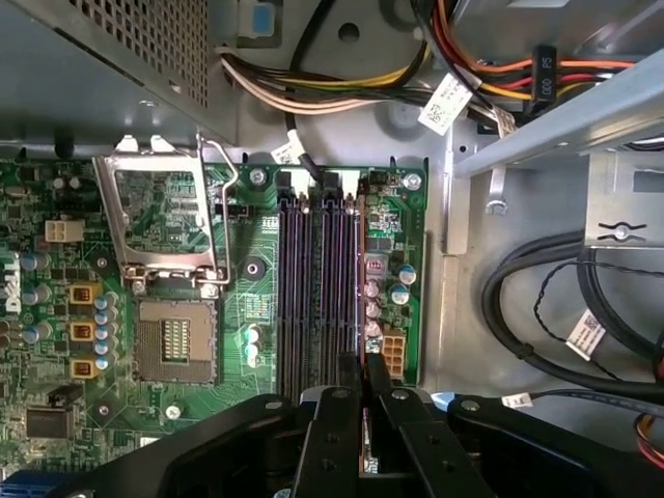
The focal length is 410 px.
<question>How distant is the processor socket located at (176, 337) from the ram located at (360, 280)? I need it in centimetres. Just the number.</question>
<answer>9.4</answer>
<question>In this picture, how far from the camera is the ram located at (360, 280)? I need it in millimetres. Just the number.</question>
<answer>188</answer>
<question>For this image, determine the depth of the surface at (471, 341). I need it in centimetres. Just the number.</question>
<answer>20.9</answer>
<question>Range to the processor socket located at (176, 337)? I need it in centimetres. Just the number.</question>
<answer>19.9</answer>
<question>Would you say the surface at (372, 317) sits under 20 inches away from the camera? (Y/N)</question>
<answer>Y</answer>
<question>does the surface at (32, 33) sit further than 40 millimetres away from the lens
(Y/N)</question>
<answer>Y</answer>
